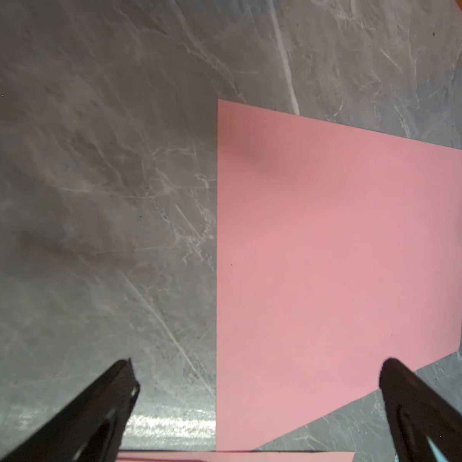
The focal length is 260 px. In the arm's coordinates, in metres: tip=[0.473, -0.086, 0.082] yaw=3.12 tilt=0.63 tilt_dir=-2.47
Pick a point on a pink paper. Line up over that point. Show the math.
Pink paper: at (345, 206)
Where the gripper would land: (205, 311)
Gap right in the image ≈ 0.109 m
Gap up in the image ≈ 0.056 m
Image right, in the arm's axes = (cos(yaw), sin(yaw)) = (cos(3.12), sin(3.12)) = (-1.000, 0.022)
Image up, in the arm's axes = (-sin(yaw), cos(yaw)) = (-0.022, -1.000)
Move = gap right × image right + gap up × image up = 0.109 × (-1.000, 0.022) + 0.056 × (-0.022, -1.000) = (-0.110, -0.054) m
Goal = tip + move = (0.473, -0.086) + (-0.110, -0.054) = (0.363, -0.140) m
Length of the move = √((-0.110)² + (-0.054)²) = 0.123 m
Lined up to begin with (within 0.02 m)? 0.123 ≥ 0.02, so no
